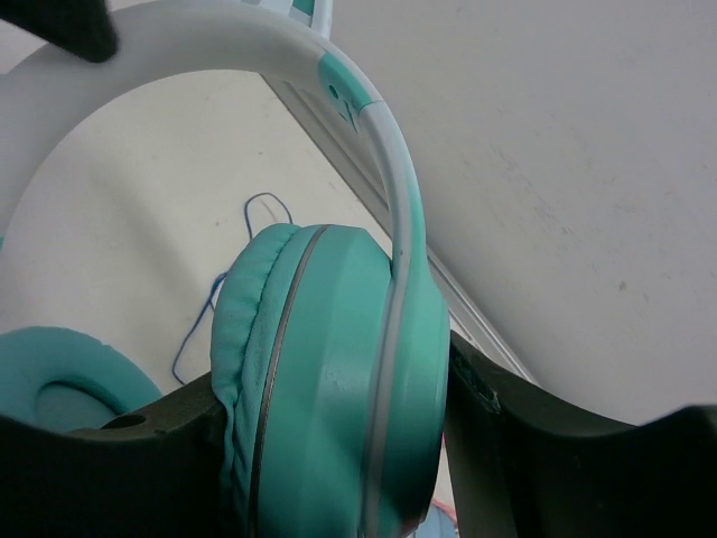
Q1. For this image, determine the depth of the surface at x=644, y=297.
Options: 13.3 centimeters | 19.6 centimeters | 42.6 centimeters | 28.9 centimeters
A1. 42.6 centimeters

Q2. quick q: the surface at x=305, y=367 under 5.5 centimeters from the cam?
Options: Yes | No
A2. No

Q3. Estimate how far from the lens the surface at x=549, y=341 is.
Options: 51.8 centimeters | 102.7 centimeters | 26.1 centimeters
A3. 51.8 centimeters

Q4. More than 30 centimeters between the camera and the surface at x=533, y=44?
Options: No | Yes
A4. Yes

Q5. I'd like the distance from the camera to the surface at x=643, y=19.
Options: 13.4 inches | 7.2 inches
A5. 13.4 inches

